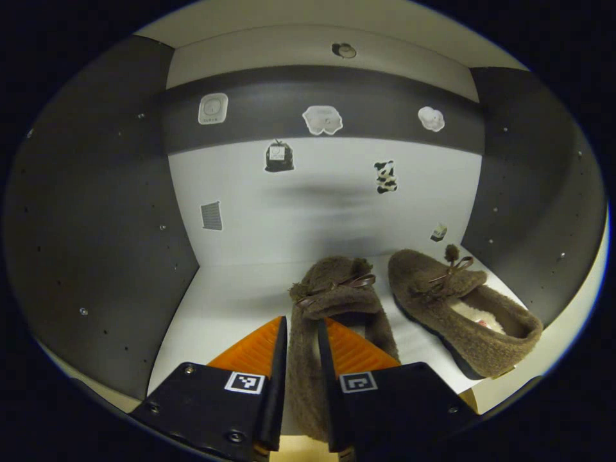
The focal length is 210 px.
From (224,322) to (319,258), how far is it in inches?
7.07

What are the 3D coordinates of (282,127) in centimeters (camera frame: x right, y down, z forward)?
(-3.0, -14.2, 21.7)

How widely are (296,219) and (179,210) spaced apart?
173mm

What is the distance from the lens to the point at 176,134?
200 millimetres

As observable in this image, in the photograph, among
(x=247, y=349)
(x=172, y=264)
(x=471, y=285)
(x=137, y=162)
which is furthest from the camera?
(x=172, y=264)

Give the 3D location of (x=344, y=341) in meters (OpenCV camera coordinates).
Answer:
(0.022, 0.073, 0.102)

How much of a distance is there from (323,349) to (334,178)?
0.734ft

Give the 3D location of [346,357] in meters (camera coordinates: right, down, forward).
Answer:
(0.020, 0.072, 0.084)

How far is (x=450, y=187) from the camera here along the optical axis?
27.5cm

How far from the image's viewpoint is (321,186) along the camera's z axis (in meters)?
0.262

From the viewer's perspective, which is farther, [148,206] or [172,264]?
[172,264]

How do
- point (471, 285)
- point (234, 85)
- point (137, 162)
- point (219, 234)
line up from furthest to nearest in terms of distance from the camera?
point (219, 234) > point (234, 85) > point (137, 162) > point (471, 285)

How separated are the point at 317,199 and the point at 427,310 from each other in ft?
0.662

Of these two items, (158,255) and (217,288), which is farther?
(217,288)

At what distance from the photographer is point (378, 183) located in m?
0.265

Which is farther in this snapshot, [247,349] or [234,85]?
[234,85]

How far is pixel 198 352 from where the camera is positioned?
0.521 ft

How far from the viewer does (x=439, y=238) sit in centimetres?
32.9

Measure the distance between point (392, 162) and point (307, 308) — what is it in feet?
0.768

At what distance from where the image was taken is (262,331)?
116mm

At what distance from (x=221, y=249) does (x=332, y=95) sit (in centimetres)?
29.2

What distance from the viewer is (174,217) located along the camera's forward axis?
9.46 inches

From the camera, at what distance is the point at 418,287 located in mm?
178
